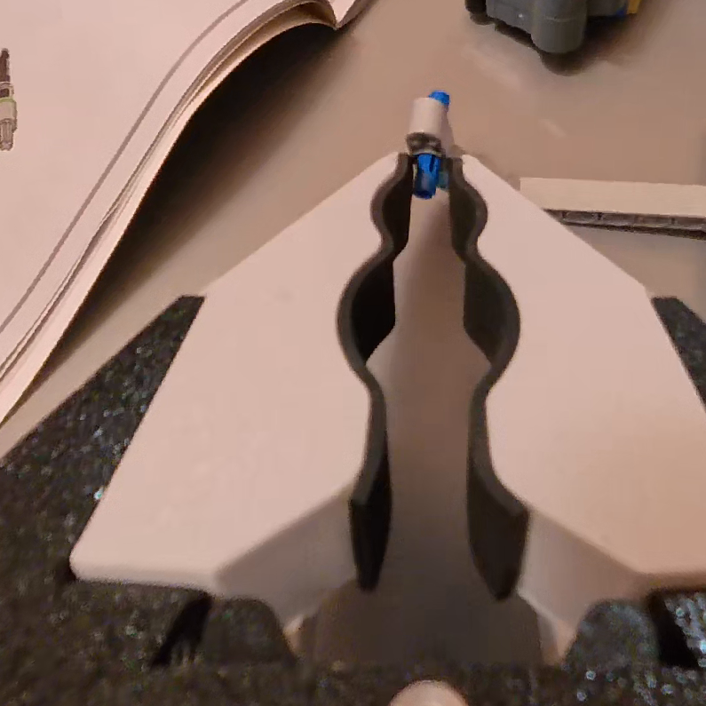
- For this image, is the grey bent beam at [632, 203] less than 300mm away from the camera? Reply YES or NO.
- YES
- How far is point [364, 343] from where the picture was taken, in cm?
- 10.8cm
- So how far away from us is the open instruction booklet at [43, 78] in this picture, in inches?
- 6.4in
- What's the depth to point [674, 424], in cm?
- 7.7cm
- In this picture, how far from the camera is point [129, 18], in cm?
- 15.4cm
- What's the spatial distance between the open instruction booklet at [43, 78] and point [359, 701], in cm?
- 15.4cm
